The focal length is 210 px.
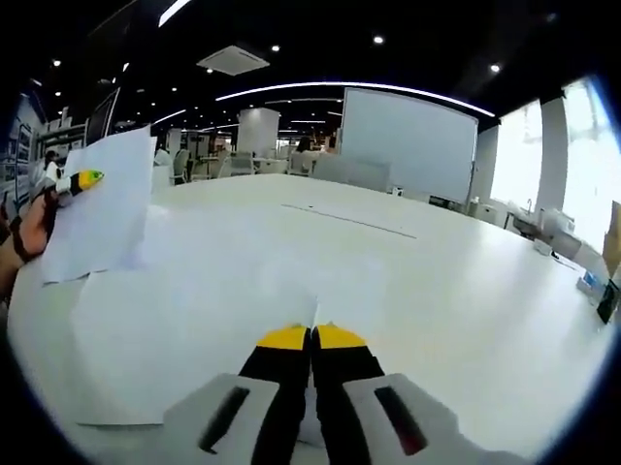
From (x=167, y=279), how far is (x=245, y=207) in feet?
0.88

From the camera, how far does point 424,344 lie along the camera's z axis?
0.12 meters

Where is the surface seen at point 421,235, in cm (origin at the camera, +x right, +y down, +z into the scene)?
(22.4, 0.1, 37.2)

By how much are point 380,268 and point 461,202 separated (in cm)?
122.4

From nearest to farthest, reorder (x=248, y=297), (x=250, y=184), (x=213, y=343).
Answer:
(x=213, y=343)
(x=248, y=297)
(x=250, y=184)

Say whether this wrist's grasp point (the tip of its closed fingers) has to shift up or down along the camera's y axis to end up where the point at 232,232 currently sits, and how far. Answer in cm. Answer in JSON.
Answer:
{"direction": "up", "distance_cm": 6.0}

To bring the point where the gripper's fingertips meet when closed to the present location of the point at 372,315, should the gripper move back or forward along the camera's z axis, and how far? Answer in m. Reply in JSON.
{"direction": "forward", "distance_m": 0.029}

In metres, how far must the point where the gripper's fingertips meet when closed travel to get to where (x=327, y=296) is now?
0.05

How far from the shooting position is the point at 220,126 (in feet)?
14.99

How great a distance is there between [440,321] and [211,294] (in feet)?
0.67

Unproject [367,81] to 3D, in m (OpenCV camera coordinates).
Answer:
(1.119, -3.047, 3.097)

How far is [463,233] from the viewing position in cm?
43.5

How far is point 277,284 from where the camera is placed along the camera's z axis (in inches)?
7.27

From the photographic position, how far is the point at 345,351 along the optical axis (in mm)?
80

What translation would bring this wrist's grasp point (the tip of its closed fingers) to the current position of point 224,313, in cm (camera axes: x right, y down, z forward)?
(-7.7, 0.5, 1.1)

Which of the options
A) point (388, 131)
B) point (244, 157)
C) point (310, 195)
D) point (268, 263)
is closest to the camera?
point (268, 263)

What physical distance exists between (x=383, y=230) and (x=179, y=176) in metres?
2.77

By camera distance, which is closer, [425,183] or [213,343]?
[213,343]

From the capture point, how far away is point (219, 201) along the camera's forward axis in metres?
0.44

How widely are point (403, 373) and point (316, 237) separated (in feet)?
0.74

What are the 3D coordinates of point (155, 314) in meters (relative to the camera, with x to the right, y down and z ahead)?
(-0.121, 0.062, 0.117)

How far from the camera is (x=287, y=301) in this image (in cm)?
16.4

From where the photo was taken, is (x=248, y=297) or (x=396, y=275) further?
(x=396, y=275)

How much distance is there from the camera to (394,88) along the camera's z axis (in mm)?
2994

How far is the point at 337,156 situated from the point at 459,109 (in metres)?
4.28

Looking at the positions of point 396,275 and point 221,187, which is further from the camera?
point 221,187

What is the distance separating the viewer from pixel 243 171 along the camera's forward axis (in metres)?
3.37
